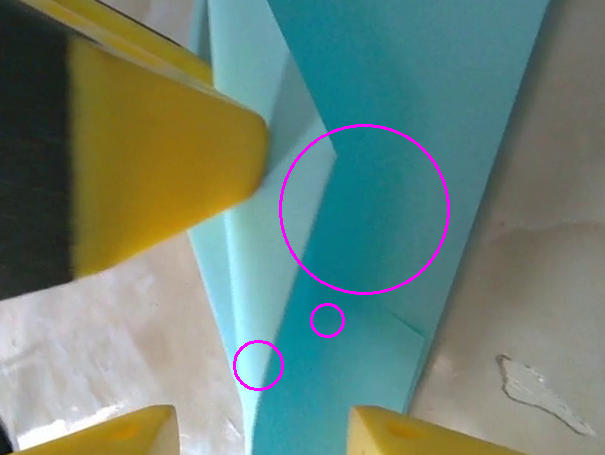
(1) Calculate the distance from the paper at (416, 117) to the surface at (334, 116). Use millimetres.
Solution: 20 millimeters
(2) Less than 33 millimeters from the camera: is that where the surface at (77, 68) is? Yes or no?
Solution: no
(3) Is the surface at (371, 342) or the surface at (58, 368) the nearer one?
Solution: the surface at (371, 342)
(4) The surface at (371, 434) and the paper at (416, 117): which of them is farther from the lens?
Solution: the paper at (416, 117)
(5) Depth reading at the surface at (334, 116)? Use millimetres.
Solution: 112 millimeters
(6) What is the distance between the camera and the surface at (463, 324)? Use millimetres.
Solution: 98 millimeters
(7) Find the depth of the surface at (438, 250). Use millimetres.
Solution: 99 millimeters
